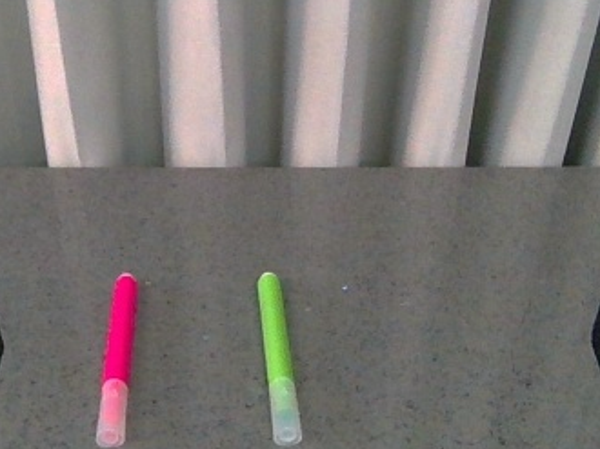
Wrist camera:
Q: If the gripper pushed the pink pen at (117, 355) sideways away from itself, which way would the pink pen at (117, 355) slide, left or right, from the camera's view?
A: Left.
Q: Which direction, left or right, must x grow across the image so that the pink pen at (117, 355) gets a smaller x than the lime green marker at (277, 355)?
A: Right.
